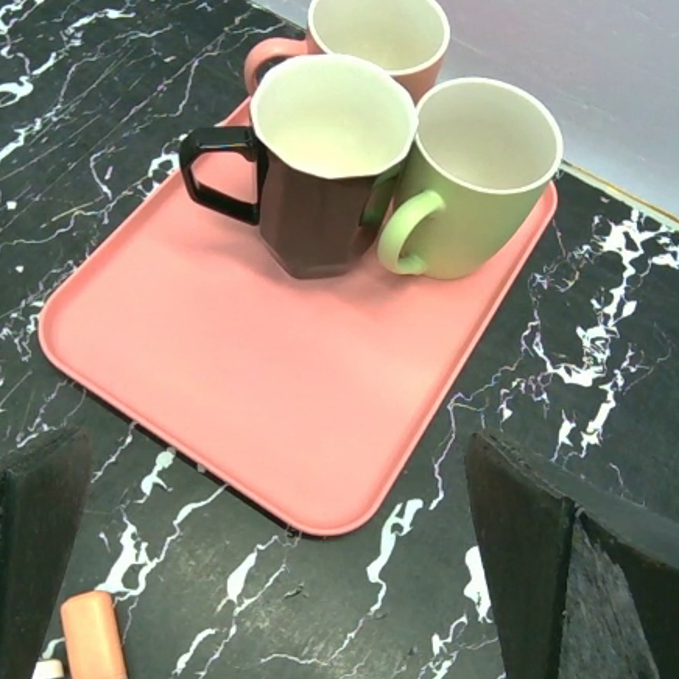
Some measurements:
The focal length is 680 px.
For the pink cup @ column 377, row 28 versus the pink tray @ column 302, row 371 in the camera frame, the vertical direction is up.
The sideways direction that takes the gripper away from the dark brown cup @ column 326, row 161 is left.
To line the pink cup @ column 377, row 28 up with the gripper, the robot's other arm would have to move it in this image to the left.
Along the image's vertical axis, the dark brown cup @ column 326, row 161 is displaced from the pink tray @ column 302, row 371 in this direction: up.
